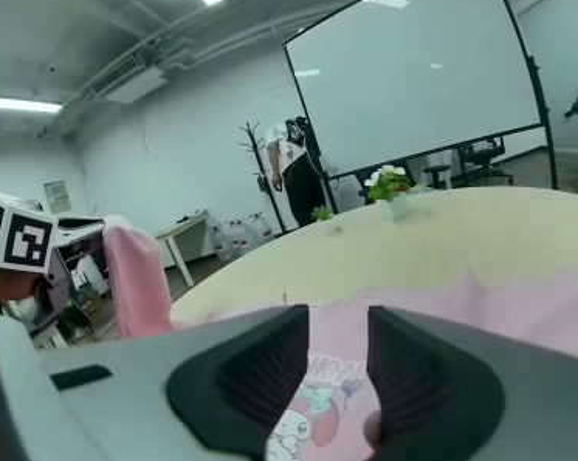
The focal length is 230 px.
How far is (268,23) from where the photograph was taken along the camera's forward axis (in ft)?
7.284

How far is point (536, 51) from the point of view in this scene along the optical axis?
1.597 meters

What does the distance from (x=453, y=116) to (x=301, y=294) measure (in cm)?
104.5

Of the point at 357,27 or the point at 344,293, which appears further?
the point at 357,27

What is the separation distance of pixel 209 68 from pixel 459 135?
3.656 metres

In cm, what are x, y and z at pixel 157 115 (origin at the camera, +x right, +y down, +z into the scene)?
(-225.9, -180.5, 347.2)

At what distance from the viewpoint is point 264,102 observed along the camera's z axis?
3.061m

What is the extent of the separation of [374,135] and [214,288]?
1.023 metres

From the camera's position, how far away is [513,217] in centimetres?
32.9

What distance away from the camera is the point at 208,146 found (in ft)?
11.191

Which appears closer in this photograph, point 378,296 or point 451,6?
point 378,296

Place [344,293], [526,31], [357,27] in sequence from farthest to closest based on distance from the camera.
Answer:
[526,31] → [357,27] → [344,293]

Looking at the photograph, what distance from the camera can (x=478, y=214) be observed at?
41.2 cm

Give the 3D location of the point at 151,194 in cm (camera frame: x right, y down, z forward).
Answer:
(-238.7, -55.8, 386.2)

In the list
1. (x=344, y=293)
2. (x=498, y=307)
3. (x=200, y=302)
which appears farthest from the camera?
(x=200, y=302)

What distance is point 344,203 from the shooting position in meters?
3.237

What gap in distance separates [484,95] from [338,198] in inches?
100.31

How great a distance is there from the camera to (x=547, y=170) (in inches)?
68.21

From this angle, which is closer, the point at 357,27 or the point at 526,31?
the point at 357,27

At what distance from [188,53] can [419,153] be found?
10.419 ft

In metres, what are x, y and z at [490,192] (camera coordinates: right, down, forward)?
(0.534, -0.087, 0.476)

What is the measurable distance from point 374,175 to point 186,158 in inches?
142.29

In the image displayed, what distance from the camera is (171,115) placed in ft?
11.213
